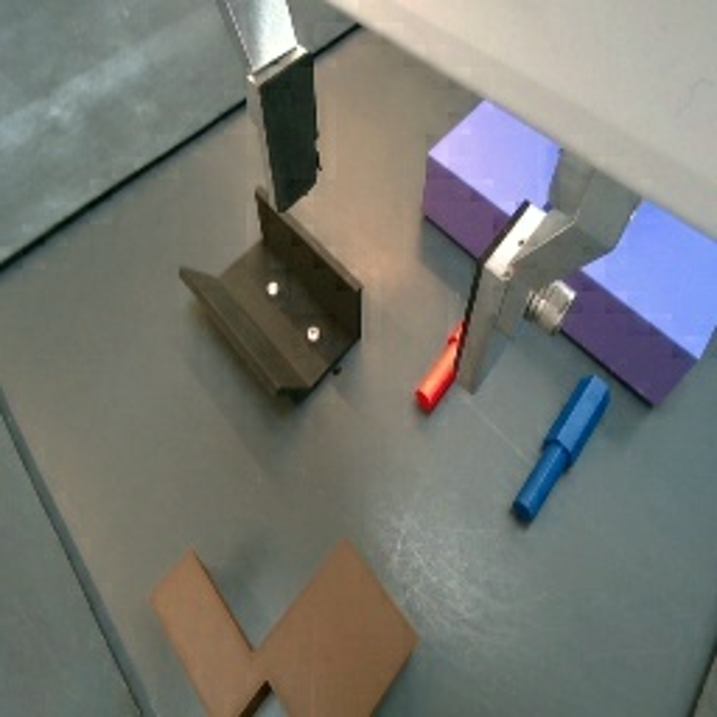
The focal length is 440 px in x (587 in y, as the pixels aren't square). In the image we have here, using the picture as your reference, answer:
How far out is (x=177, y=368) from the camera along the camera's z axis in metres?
0.35

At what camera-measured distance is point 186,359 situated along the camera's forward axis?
352 millimetres

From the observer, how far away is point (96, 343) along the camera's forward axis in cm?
35.9

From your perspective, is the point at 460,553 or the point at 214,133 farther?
the point at 214,133

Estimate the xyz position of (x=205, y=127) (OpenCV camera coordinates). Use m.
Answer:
(-0.158, -0.189, 0.476)

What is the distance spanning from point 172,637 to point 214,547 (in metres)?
0.06

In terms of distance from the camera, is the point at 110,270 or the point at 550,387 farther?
the point at 110,270

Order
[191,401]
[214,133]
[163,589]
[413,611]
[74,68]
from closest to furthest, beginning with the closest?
1. [163,589]
2. [413,611]
3. [191,401]
4. [74,68]
5. [214,133]

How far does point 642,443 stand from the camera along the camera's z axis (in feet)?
1.05

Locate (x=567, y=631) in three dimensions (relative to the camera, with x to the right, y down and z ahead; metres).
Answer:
(0.134, 0.127, 0.267)

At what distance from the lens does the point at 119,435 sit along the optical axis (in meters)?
0.32

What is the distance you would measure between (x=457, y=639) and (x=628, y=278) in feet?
0.74

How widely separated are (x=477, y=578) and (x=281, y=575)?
0.415ft

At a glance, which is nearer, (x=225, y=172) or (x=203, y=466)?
(x=203, y=466)

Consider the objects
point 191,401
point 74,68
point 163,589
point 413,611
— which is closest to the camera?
point 163,589

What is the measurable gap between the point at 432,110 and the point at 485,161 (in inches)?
5.82

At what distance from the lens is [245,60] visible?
0.451 feet

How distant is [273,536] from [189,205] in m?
0.27

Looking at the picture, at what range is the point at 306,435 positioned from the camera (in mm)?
324

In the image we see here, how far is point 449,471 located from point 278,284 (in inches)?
7.19

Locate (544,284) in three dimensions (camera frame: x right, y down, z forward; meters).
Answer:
(0.046, -0.013, 0.104)

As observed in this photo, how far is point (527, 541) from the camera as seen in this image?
290mm

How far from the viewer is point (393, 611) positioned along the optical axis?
0.24 m
